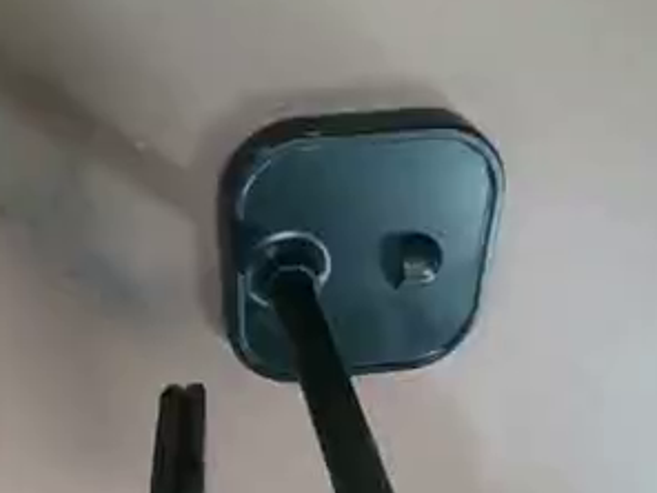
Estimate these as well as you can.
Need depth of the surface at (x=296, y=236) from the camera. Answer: 37.3 cm.
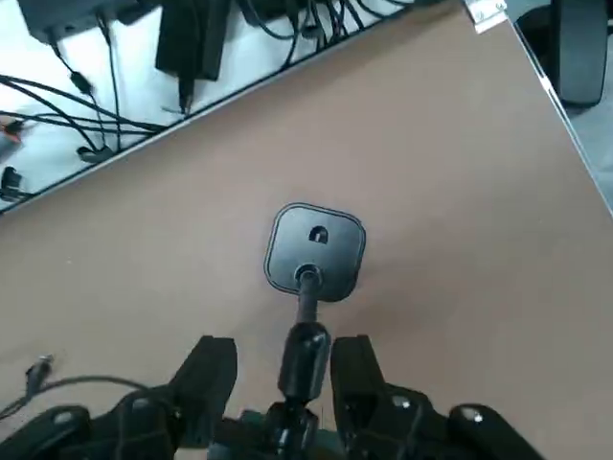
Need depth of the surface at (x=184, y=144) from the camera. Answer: 51.6 cm.
